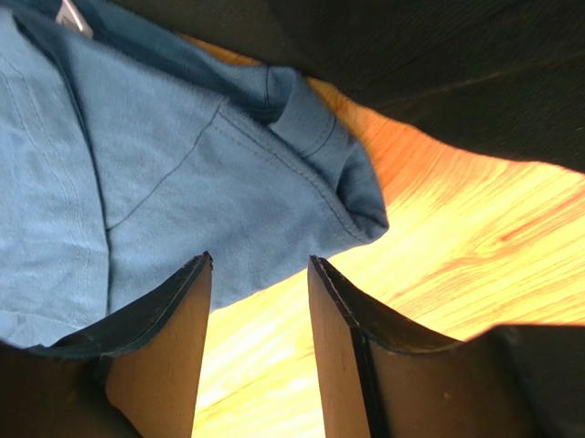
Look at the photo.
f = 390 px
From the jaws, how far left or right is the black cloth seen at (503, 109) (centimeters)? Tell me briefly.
Around 7.0 cm to the right.
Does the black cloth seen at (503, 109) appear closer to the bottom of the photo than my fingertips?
No.
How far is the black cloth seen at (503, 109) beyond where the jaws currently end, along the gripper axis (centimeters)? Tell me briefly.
About 1.3 cm, forward only.
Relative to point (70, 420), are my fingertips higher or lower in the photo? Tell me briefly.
In the photo, the fingertips appear higher than point (70, 420).
